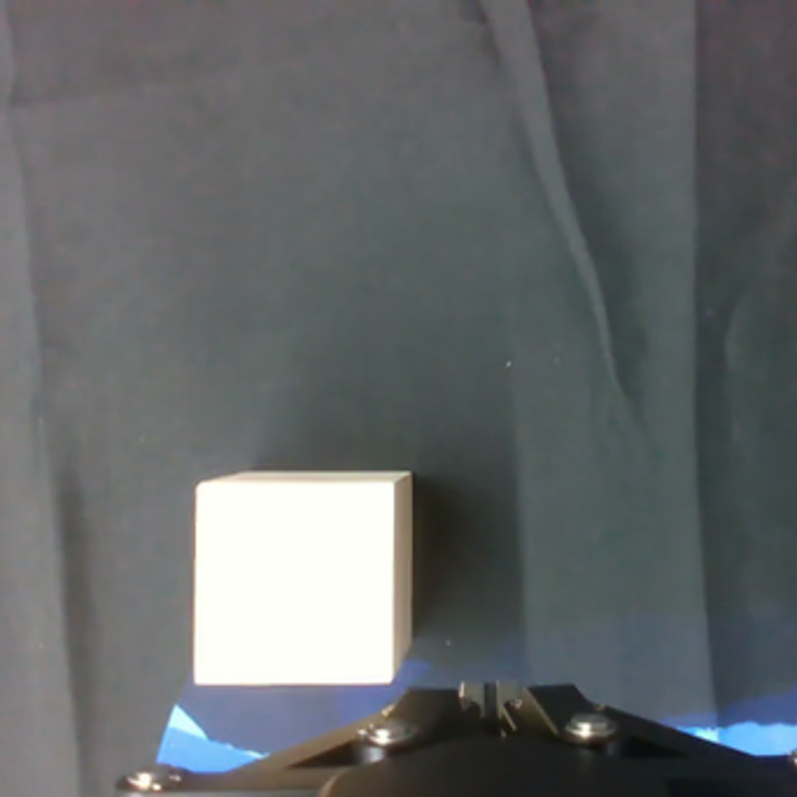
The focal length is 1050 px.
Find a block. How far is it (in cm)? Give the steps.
Position in the image: (299, 532)
Opposite edges: (302, 474), (302, 683)
Apparent size = 683 - 474 = 209 px
Physical size ~ 6.2 cm
Depth = focal length * physical size / apparent size = 1050 * 6.2 / 209 = 31.1 cm
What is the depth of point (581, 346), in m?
0.37
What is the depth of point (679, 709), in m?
0.37
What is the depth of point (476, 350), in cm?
36.9
